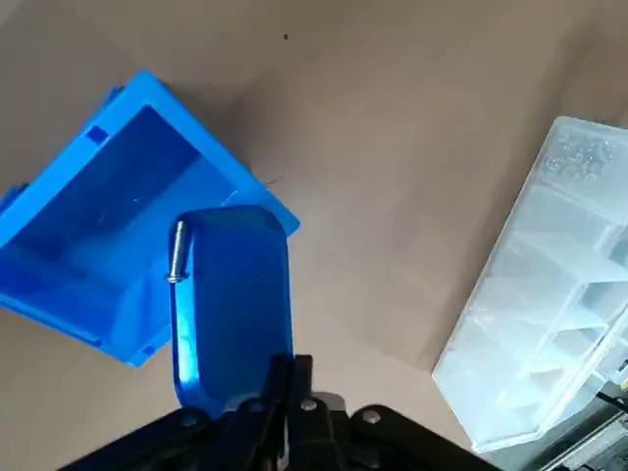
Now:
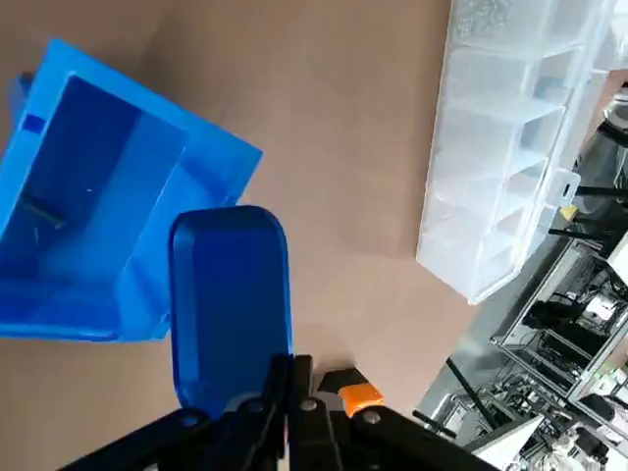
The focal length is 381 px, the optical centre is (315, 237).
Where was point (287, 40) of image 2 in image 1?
[368, 126]
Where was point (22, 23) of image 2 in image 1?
[138, 48]
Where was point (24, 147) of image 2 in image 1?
[80, 151]
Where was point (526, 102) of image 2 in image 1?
[599, 261]
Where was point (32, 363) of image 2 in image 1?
[18, 339]
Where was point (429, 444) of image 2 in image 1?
on the gripper
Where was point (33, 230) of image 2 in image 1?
[71, 219]
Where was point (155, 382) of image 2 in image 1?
[123, 401]
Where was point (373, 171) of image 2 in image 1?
[415, 272]
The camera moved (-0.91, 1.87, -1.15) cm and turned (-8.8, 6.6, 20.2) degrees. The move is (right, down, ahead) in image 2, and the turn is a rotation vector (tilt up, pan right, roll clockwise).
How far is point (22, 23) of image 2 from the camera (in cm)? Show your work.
Match in image 1: (138, 48)
Lens distortion: small
Corrected for the turn = (138, 48) rotated by (8.8, -6.6, -20.2) degrees = (-13, 48)
Parallax in x = -13 − 22 = -35 px
Pixels from centre = -13 − 315 = -328 px
Depth = (focal length × move right − pixels from centre × move ahead) / parallax = (381 × (-0.91) − (-328) × (-1.15)) / (-35) = (-346.71 − 377.2) / (-35) = -723.91 / (-35) = 20.7 cm
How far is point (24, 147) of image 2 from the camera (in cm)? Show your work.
Match in image 1: (80, 151)
Lens distortion: small
Corrected for the turn = (80, 151) rotated by (8.8, -6.6, -20.2) degrees = (-23, 185)
Parallax in x = -23 − 24 = -47 px
Pixels from centre = -23 − 315 = -338 px
Depth = (focal length × move right − pixels from centre × move ahead) / parallax = (381 × (-0.91) − (-338) × (-1.15)) / (-47) = (-346.71 − 388.7) / (-47) = -735.41 / (-47) = 15.6 cm
